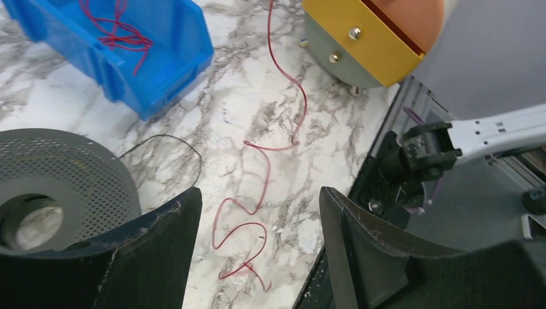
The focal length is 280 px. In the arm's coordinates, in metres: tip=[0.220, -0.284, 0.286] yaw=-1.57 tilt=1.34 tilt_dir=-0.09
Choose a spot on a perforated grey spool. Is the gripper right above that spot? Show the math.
Perforated grey spool: pixel (57, 165)
Where the gripper would land: (197, 253)
Offset right in the picture ~ -0.164 m
Offset up in the picture ~ 0.073 m
Picture right, in the arm's axes = (cos(yaw), sin(yaw)) = (cos(-1.57), sin(-1.57)) = (0.001, -1.000)
Picture up, in the arm's axes = (-sin(yaw), cos(yaw)) = (1.000, 0.001)
Move = offset right * picture right + offset up * picture up = -0.164 * (0.001, -1.000) + 0.073 * (1.000, 0.001) = (0.073, 0.164) m
Target = tip + move = (0.220, -0.284) + (0.073, 0.164) = (0.293, -0.120) m
Length of the move = sqrt(0.073**2 + 0.164**2) = 0.180 m
Lined up (within 0.02 m)? 0.180 >= 0.02, so no
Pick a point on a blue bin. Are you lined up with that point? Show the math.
Blue bin: pixel (167, 20)
Where the gripper would land: (197, 253)
Offset right in the picture ~ -0.093 m
Offset up in the picture ~ 0.328 m
Picture right, in the arm's axes = (cos(yaw), sin(yaw)) = (cos(-1.57), sin(-1.57)) = (0.001, -1.000)
Picture up, in the arm's axes = (-sin(yaw), cos(yaw)) = (1.000, 0.001)
Move = offset right * picture right + offset up * picture up = -0.093 * (0.001, -1.000) + 0.328 * (1.000, 0.001) = (0.328, 0.093) m
Target = tip + move = (0.220, -0.284) + (0.328, 0.093) = (0.548, -0.191) m
Length of the move = sqrt(0.328**2 + 0.093**2) = 0.341 m
Lined up (within 0.02 m)? 0.341 >= 0.02, so no
